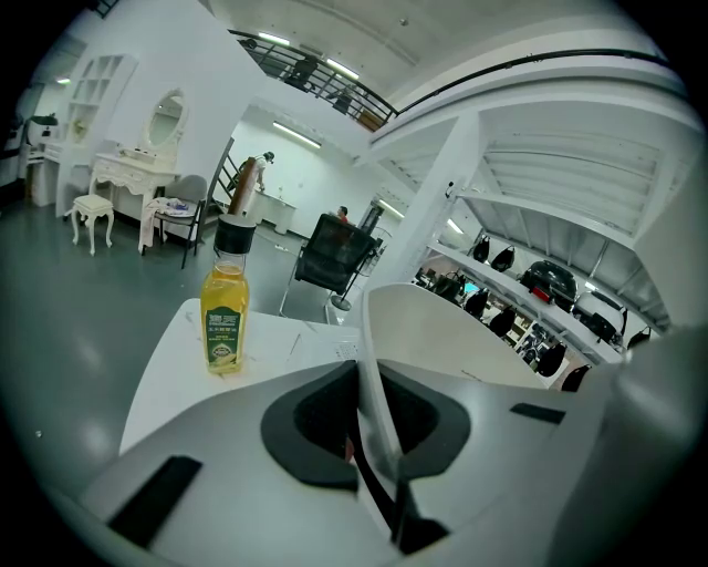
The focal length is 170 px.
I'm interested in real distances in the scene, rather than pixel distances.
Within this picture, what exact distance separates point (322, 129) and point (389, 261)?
3399 mm

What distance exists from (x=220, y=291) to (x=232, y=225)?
0.209ft

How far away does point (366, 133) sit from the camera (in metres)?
2.656

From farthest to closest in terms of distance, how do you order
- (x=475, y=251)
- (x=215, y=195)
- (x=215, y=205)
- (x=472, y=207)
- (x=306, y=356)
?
(x=215, y=195) → (x=215, y=205) → (x=475, y=251) → (x=472, y=207) → (x=306, y=356)

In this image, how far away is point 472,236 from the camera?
3.901 meters

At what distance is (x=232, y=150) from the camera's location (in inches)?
100.07

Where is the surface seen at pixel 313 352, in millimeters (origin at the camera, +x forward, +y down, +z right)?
(204, 92, -55)

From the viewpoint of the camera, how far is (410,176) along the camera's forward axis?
3411mm

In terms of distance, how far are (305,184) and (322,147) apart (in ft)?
3.314

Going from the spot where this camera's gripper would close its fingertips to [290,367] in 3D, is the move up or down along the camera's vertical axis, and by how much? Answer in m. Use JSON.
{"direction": "down", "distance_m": 0.086}

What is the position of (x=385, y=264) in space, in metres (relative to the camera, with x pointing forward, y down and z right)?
(1.295, -0.144, 0.232)

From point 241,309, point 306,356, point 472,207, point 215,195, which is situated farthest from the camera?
point 215,195

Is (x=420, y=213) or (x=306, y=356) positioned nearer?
(x=306, y=356)

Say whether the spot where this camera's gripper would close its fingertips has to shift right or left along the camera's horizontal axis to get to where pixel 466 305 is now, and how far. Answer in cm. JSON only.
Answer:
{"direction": "right", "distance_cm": 93.0}

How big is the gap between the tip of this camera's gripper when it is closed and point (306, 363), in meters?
0.116

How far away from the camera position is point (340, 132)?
2.630 m

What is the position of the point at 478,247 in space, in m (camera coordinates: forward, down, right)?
(1.318, -0.320, 1.123)

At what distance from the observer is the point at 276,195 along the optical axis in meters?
3.479

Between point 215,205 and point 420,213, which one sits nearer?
point 420,213

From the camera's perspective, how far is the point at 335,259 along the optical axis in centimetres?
137.7

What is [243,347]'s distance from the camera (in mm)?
234

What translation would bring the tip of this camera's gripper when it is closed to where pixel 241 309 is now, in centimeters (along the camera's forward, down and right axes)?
(4.0, -2.6, -12.5)

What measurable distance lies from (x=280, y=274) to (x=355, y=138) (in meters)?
2.973

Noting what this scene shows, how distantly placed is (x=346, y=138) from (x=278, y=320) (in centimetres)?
377.5

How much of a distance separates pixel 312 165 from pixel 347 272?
3.569 meters

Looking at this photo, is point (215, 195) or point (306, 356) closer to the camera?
point (306, 356)

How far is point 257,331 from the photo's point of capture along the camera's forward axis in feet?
0.896
